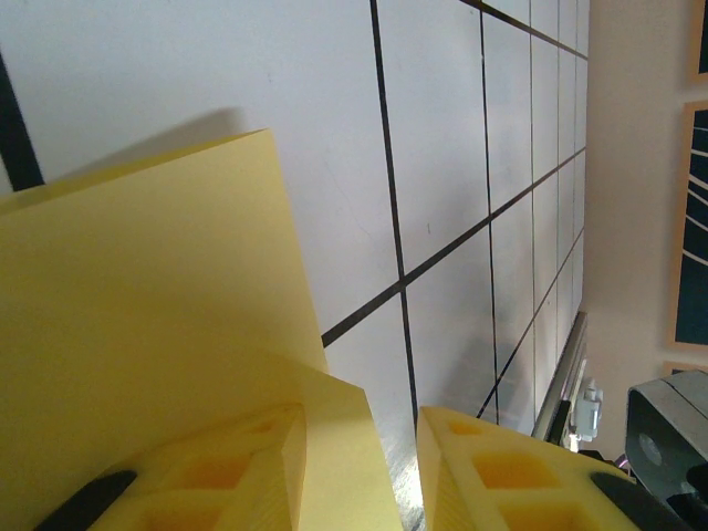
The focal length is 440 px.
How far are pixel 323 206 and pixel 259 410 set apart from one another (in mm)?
52

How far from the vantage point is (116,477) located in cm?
6.2

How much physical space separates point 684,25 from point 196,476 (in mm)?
658

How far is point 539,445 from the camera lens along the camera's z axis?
2.84 inches

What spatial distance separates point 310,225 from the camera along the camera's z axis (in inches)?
4.27

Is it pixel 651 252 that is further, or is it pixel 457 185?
pixel 651 252

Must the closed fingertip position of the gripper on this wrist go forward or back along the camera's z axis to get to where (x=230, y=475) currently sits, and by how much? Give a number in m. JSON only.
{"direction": "back", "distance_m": 0.023}

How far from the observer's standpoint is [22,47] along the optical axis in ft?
0.19

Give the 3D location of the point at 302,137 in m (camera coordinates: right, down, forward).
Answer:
(-0.012, -0.031, 0.104)

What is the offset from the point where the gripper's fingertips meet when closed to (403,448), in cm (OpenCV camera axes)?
(1.7, 3.2, 6.6)

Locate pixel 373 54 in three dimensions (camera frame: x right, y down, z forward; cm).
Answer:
(0.6, -6.2, 12.8)

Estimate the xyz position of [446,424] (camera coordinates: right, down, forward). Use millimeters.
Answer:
(17, 29, 81)

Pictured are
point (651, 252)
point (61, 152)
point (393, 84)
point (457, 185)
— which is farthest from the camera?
point (651, 252)

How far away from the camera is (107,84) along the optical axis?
0.218 feet

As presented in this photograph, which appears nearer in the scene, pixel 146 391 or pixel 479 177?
pixel 146 391

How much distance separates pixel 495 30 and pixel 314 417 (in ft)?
0.69

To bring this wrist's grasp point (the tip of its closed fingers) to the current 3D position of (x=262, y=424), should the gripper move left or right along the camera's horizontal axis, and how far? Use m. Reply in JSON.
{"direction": "left", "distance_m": 0.018}

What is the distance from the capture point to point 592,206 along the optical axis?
59.5cm

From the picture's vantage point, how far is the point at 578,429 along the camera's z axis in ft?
1.80

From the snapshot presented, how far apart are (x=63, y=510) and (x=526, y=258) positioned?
0.29m

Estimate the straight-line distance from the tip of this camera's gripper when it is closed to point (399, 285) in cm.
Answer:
6.5

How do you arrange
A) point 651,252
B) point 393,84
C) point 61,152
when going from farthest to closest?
point 651,252 → point 393,84 → point 61,152

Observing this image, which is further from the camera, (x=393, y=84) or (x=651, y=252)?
(x=651, y=252)

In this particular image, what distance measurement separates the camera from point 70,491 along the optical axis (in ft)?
0.20

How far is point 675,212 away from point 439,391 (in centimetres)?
54.0

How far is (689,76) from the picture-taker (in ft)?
1.65
